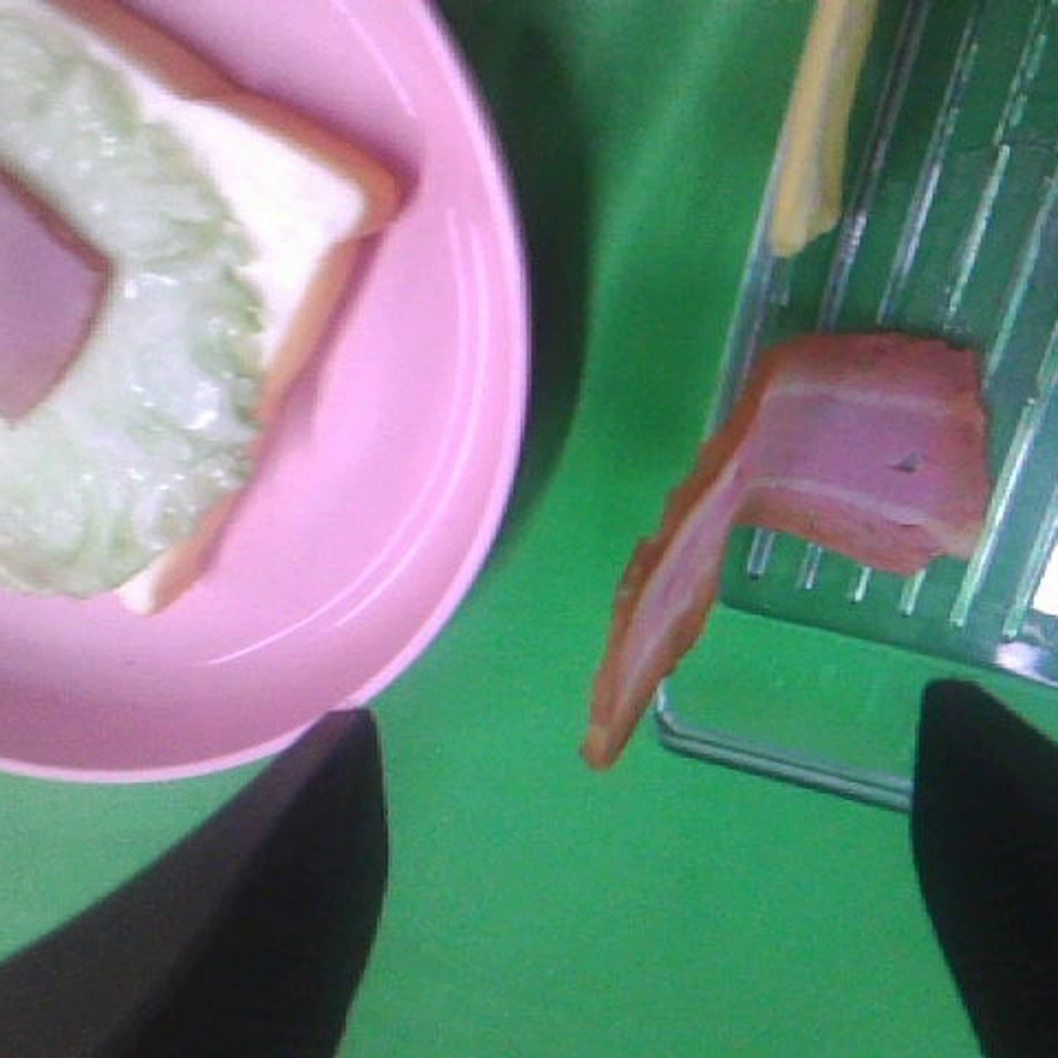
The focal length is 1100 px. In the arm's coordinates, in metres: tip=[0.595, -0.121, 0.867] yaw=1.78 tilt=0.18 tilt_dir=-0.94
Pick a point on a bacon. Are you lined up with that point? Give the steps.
Bacon: at (805, 488)
Where the gripper would land: (667, 605)
Error right in the picture ≈ 0.020 m
Error up in the picture ≈ -0.015 m (measured parallel to the ground, though from here the point appears above the landing spot)
Picture right, in the arm's axes = (cos(yaw), sin(yaw)) = (cos(1.78), sin(1.78)) = (-0.208, 0.978)
Picture up, in the arm's axes = (-sin(yaw), cos(yaw)) = (-0.978, -0.208)
Move = error right × picture right + error up × picture up = 0.020 × (-0.208, 0.978) + (-0.015) × (-0.978, -0.208) = (0.011, 0.023) m
Goal = tip + move = (0.595, -0.121) + (0.011, 0.023) = (0.606, -0.098) m
Length of the move = √(0.011² + 0.023²) = 0.025 m
Lined up (within 0.02 m)? 0.025 ≥ 0.02, so no
